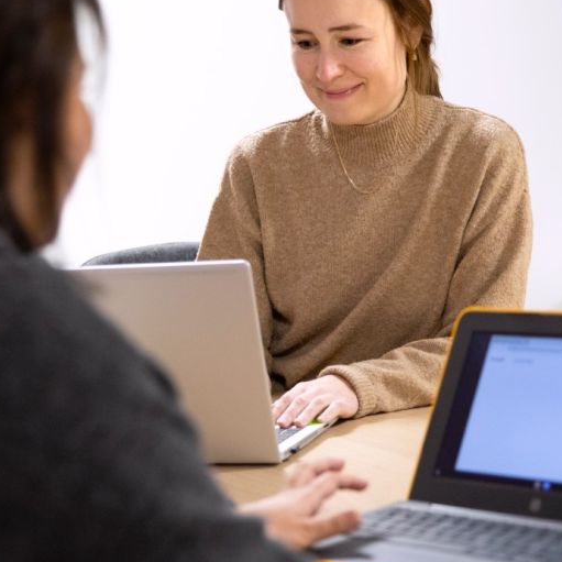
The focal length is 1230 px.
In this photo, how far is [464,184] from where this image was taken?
205 centimetres

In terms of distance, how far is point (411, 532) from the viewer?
3.83 ft

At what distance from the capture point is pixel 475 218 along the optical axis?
2.03m

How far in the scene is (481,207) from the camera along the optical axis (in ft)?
6.63

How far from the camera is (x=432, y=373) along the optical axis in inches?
71.2

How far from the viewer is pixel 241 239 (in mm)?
2168

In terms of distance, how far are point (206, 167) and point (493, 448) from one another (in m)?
2.66

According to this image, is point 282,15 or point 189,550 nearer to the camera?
point 189,550

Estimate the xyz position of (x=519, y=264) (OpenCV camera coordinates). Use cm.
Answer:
(38, -3, 198)

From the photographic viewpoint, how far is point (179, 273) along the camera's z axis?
148 cm

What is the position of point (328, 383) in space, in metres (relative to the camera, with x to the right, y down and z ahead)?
(0.07, 0.15, 1.75)

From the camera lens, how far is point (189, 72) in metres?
3.75

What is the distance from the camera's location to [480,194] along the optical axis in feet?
6.69

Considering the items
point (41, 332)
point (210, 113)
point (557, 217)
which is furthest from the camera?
point (557, 217)

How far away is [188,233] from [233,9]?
694 mm

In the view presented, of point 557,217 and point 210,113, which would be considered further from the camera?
point 557,217

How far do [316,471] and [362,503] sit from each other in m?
0.12

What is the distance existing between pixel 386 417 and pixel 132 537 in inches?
41.7

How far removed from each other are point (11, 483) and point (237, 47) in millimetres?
3219

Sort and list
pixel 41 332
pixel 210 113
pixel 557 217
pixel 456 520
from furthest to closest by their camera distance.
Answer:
pixel 557 217 > pixel 210 113 > pixel 456 520 > pixel 41 332

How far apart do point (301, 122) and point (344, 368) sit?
0.63m

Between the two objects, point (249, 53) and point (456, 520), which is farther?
point (249, 53)

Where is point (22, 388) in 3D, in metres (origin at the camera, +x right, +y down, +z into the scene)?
(-0.15, 0.06, 0.70)
